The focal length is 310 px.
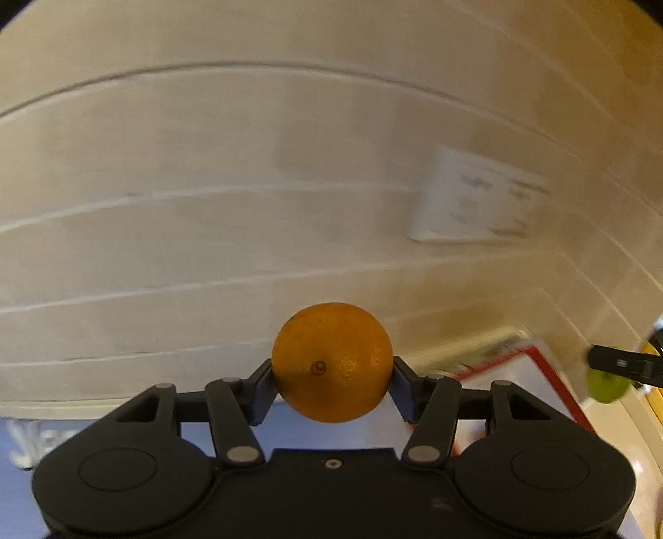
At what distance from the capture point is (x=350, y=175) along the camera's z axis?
0.659 ft

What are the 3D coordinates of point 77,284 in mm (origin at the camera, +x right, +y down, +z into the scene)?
(-193, -3, 176)

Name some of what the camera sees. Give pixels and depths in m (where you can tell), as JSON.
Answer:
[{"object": "apple", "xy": [607, 383]}, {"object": "blue mat", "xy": [323, 433], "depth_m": 0.322}, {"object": "red-rimmed white box", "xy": [534, 373], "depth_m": 0.382}]

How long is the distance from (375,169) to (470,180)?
0.298 feet

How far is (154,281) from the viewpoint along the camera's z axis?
7.97 inches

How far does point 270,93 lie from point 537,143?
0.245 meters

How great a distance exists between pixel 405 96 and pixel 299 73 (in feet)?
0.235

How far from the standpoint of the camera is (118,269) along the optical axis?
0.184 m

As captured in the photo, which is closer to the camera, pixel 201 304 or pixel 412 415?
pixel 412 415

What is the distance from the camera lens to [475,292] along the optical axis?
1.165 feet

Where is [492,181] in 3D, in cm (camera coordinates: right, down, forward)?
(14.4, -9.5, 23.7)

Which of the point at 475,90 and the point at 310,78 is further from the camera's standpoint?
the point at 475,90

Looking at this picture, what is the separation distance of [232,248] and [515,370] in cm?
44.0

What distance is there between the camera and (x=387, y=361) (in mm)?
128

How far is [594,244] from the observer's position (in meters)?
0.325

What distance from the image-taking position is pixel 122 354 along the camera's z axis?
23.7 centimetres

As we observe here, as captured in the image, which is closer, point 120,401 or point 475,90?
point 475,90

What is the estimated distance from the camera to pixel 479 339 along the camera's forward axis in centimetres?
44.5
